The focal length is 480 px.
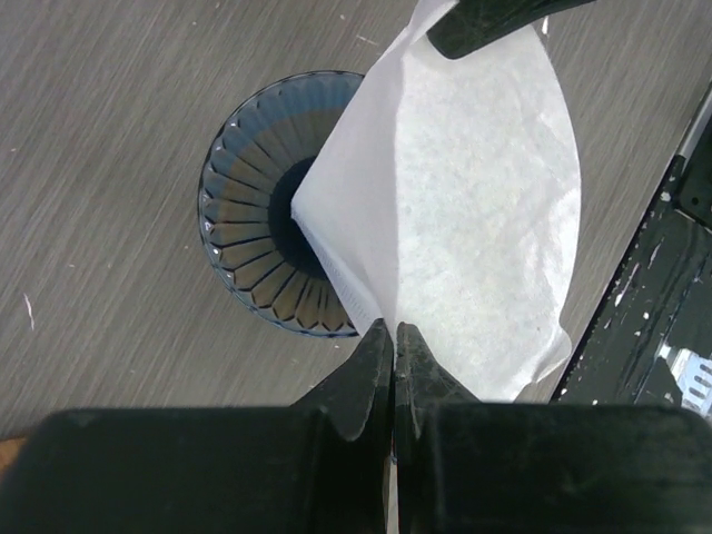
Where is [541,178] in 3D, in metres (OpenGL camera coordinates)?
(0.055, 0.026, -0.138)

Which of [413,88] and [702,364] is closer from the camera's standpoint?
[413,88]

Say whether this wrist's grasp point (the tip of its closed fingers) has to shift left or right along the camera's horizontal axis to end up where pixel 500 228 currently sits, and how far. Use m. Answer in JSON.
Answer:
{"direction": "right", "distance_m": 0.032}

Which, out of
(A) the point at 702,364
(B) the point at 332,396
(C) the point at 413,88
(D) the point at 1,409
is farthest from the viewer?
(A) the point at 702,364

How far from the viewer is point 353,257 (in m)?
0.154

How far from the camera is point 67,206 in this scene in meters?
0.358

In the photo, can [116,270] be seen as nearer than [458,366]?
No

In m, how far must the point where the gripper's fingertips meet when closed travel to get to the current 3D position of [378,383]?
0.058

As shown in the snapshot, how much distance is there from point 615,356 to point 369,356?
0.349 meters

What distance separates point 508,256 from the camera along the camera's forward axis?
140 mm

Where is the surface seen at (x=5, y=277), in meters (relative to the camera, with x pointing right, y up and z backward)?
(-0.242, -0.007, -0.355)

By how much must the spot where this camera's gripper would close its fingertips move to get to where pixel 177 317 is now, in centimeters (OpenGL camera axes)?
(-14.0, -1.8, -21.3)

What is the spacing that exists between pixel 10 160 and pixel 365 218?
32.4cm

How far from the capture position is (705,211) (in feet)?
1.232

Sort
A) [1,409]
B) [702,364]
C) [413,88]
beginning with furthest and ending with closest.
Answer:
[702,364], [1,409], [413,88]

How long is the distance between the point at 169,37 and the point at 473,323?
1.095 ft

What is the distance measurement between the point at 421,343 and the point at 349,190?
5.7 cm

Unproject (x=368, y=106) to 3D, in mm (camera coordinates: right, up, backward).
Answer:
(4, 47, -141)

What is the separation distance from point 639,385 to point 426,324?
0.332m

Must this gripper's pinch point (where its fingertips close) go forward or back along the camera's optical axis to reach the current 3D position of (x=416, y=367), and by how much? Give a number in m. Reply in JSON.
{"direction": "back", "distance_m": 0.050}

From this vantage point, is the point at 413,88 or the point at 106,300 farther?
the point at 106,300

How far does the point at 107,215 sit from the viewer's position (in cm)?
35.9

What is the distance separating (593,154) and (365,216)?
1.023 feet

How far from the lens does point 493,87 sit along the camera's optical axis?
133 mm

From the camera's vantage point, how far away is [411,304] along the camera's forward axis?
140 mm

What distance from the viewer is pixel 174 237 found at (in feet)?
1.186

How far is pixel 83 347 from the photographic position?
358 millimetres
